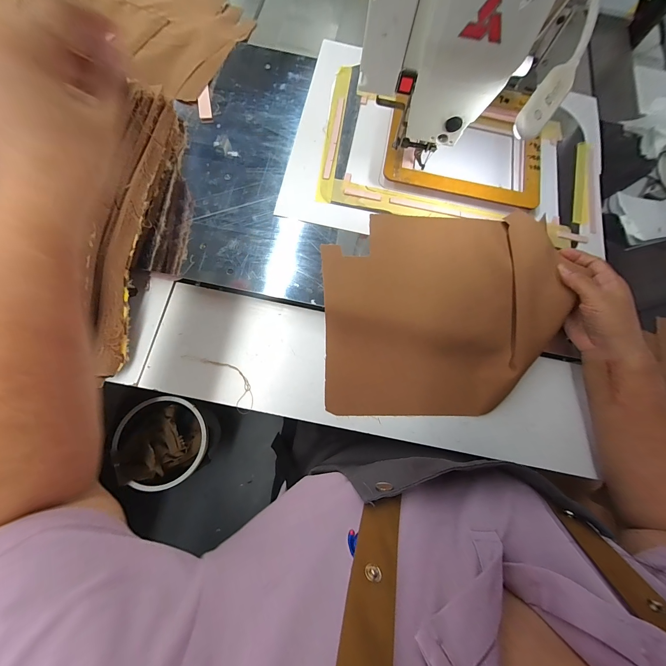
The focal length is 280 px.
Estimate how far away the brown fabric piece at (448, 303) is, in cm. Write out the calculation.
Edge pixels: (324, 304), (574, 304)
Actual size ≈ 34.5 cm
Size in the image = 574 - 324 = 250 px
Distance from the camera = focal length · actual size / size in the image = 280 · 34.5 / 250 = 38.6 cm
